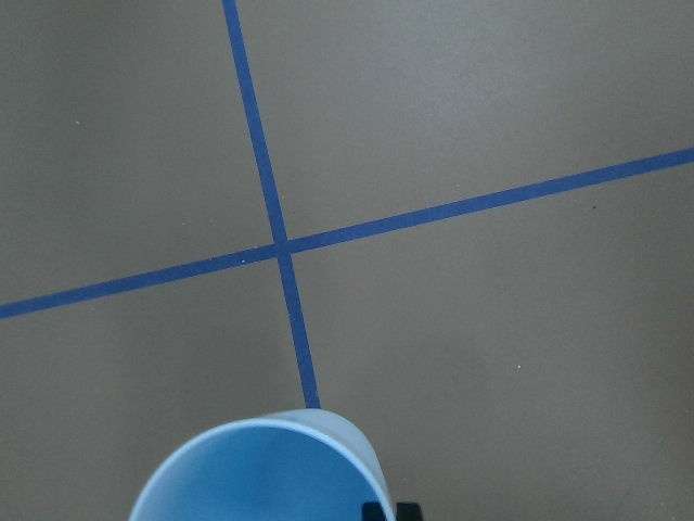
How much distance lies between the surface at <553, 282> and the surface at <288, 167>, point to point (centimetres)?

About 19.4 cm.

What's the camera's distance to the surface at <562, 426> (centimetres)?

It's 31.7 cm away.

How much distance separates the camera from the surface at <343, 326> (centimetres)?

Somewhere near 33.1 cm.

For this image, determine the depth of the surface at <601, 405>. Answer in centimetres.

It's about 31.8 cm away.

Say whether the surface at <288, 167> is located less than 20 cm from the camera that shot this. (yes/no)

No.

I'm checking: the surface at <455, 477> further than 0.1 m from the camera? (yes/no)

Yes.

